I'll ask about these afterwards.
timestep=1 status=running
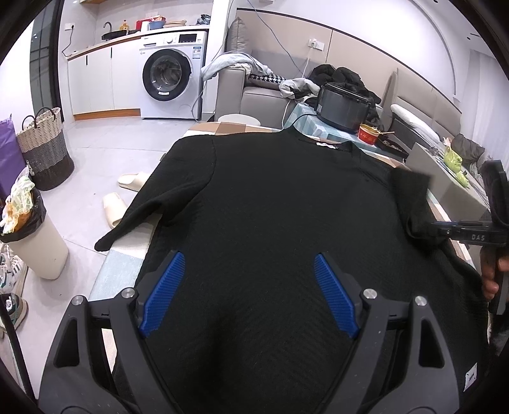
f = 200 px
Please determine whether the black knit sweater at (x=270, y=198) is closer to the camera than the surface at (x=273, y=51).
Yep
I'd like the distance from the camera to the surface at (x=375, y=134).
35.5 inches
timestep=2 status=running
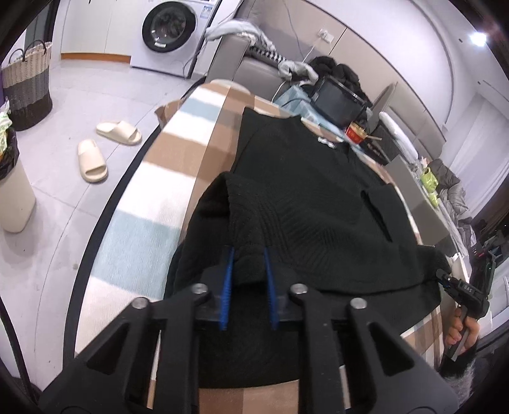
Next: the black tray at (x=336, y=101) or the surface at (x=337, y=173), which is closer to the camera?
The surface at (x=337, y=173)
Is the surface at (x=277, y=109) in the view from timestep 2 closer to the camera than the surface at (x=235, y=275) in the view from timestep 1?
Nope
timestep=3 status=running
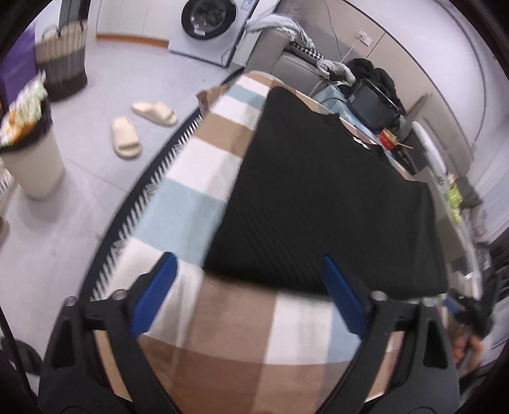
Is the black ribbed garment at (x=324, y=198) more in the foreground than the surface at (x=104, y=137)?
Yep
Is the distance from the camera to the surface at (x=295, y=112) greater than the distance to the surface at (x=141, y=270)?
Yep
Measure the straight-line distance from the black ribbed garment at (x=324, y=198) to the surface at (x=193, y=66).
72.2 inches
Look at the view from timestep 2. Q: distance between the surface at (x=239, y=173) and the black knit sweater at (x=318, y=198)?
4.9 inches
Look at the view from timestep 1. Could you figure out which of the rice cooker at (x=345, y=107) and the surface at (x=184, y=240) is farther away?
The rice cooker at (x=345, y=107)
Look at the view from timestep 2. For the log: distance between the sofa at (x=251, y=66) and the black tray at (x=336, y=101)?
30.7 inches
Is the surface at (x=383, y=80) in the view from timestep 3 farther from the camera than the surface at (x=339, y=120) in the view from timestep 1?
Yep
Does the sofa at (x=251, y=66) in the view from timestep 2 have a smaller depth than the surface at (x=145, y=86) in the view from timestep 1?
Yep
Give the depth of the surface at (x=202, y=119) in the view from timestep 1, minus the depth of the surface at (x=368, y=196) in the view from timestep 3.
64.0 inches
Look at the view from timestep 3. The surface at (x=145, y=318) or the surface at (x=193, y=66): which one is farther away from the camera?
The surface at (x=193, y=66)
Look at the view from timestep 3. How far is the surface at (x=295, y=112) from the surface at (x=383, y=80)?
76.5 inches
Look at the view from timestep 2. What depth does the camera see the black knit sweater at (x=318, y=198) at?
10.9 inches
